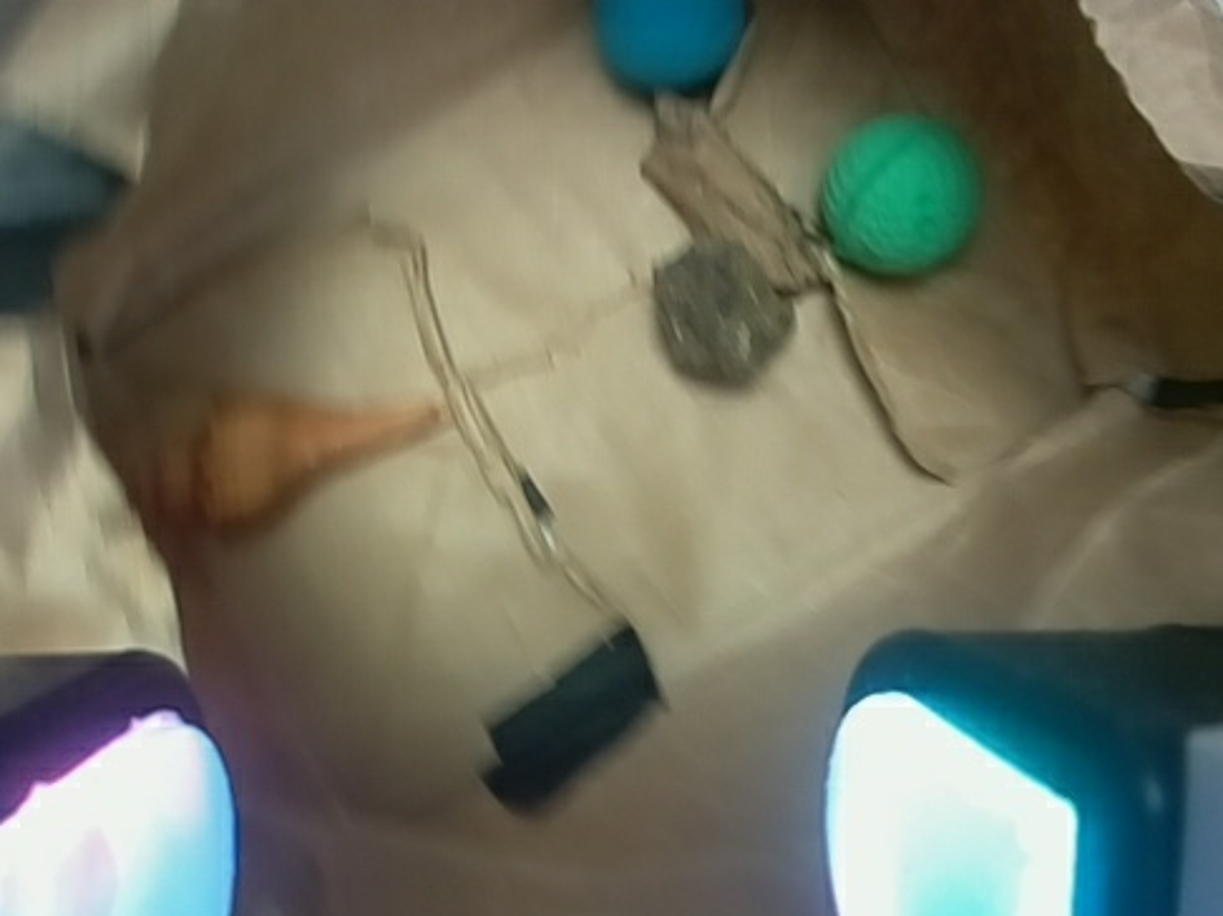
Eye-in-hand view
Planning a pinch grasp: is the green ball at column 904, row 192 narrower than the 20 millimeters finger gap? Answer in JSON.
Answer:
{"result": false}
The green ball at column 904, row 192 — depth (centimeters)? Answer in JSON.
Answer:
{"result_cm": 19.8}
